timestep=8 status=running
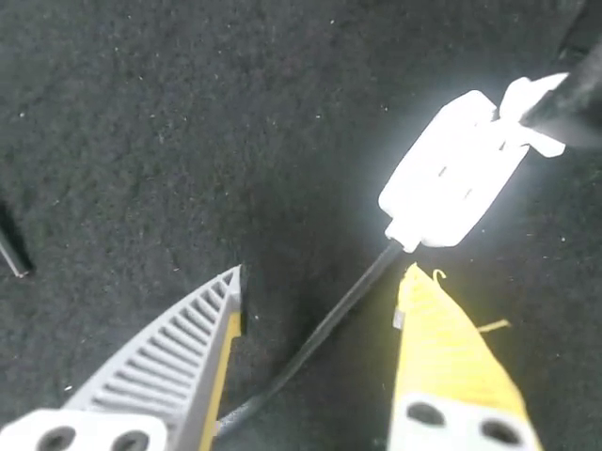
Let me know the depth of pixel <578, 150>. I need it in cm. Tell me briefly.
16.5 cm from the camera.
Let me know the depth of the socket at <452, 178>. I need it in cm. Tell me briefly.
It's roughly 14.2 cm from the lens.
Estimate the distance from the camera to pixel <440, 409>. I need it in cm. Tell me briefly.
I'd say 7.2 cm.
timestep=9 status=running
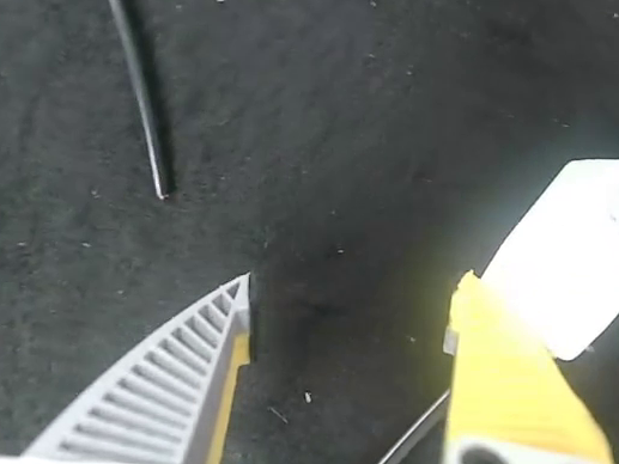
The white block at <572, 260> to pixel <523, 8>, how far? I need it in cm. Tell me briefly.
The distance is about 7.2 cm.
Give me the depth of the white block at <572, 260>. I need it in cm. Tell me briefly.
Roughly 13.3 cm from the viewpoint.
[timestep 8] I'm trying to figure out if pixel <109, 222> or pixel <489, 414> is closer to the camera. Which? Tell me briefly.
Looks like pixel <489, 414>.
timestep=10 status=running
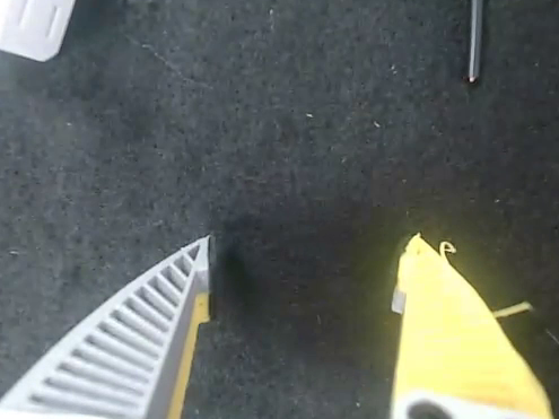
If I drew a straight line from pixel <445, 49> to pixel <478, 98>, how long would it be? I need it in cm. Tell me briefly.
About 1.3 cm, straight-line.
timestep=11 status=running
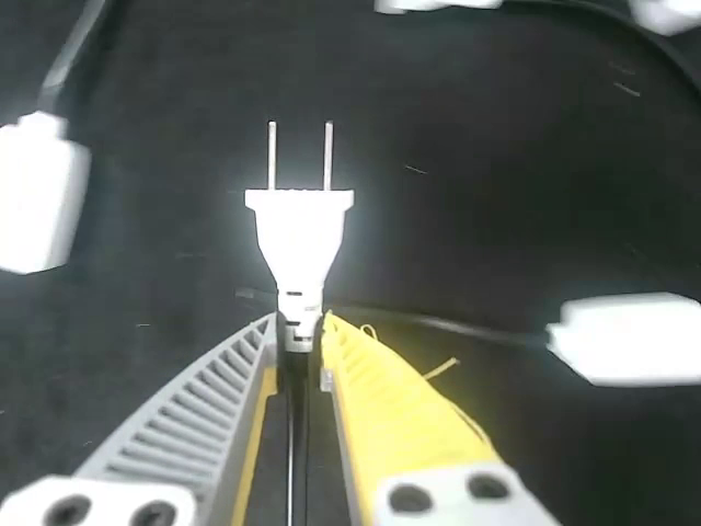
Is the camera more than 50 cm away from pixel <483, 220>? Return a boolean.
False
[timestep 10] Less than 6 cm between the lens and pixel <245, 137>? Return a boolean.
False
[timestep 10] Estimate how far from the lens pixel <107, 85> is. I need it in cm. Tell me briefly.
Depth: 11.8 cm.
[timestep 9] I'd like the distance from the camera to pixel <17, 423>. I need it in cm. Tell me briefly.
13.8 cm from the camera.
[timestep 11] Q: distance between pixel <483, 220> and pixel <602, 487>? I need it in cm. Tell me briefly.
Best guess: 12.8 cm.
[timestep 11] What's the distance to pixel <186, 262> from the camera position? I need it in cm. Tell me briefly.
It's about 20.4 cm away.
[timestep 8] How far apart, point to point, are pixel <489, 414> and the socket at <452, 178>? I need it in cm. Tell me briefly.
Approximately 8.6 cm.
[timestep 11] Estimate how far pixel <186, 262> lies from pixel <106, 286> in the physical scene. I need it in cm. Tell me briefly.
My estimate is 3.4 cm.
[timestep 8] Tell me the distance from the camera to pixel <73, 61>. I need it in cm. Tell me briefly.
Somewhere near 14.9 cm.
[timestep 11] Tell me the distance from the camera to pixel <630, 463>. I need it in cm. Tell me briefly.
It's roughly 21.6 cm from the lens.
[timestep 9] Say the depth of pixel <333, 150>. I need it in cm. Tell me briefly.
14.6 cm from the camera.
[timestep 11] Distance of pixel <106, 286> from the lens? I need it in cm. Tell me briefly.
Somewhere near 20.4 cm.
